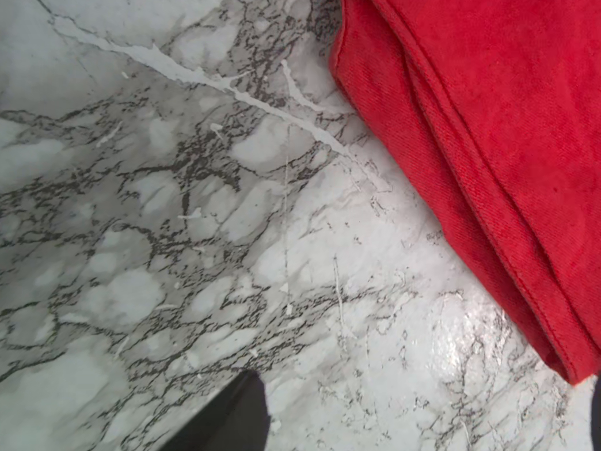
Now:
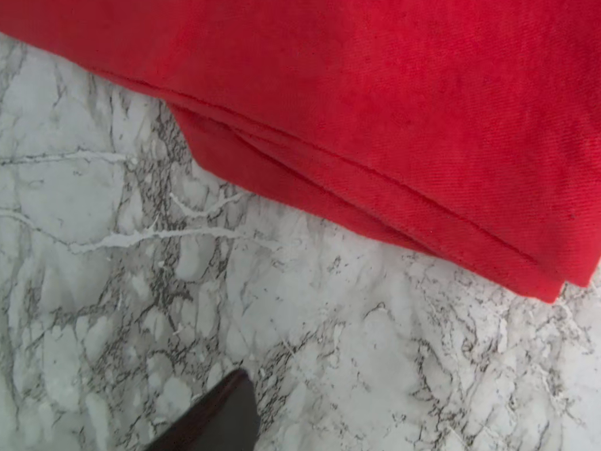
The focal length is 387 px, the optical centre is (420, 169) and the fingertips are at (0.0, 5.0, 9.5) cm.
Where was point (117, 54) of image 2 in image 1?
out of view
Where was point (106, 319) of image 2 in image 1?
[62, 147]
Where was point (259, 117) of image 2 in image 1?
[450, 89]
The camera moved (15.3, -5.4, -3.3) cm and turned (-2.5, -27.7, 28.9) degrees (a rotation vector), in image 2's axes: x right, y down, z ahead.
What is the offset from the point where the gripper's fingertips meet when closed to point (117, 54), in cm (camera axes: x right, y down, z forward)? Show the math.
Match in image 1: out of view, so can't triangulate
Depth by eye ≈ 20.2 cm
Right of the camera ≈ -15.9 cm
Down from the camera ≈ -5.7 cm
Offset = (right, down, depth) - fingertips = (-15.9, -5.7, 20.2) - (0.0, 5.0, 9.5) = (-15.9, -10.7, 10.7) cm
Would the fingertips close on that exact spot? no
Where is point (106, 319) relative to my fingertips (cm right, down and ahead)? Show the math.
Match in image 1: (62, 147)
Lens distortion: small
Without the rotation = (62, 147) rotated by (2.5, 27.7, -28.9) degrees = (331, 232)
Shift in x = 331 - 106 = 225 px
Pixels from centre = 331 - 420 = -89 px
Depth = (focal length × move right - pixels from centre × move ahead) / shift = (387 × 15.3 - (-89) × (-3.3)) / 225 = (5921.1 - 293.7) / 225 = 5627.4 / 225 = 25.0 cm
Right of the camera ≈ -20.4 cm
Down from the camera ≈ 9.1 cm
Offset = (right, down, depth) - fingertips = (-20.4, 9.1, 25.0) - (0.0, 5.0, 9.5) = (-20.4, 4.1, 15.5) cm
Would the fingertips close on that exact spot? no
